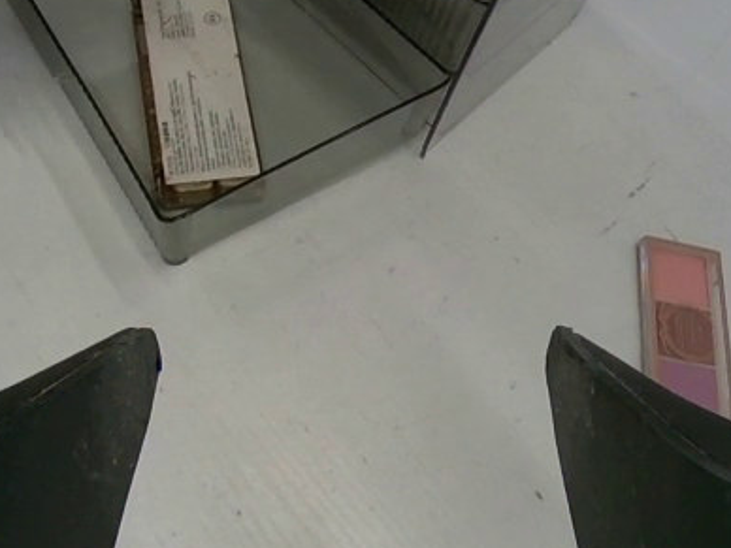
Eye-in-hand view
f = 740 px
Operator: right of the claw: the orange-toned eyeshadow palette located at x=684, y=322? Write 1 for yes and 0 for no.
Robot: 1
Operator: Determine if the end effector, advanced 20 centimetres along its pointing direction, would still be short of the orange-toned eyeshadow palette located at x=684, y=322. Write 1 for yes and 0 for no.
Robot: 0
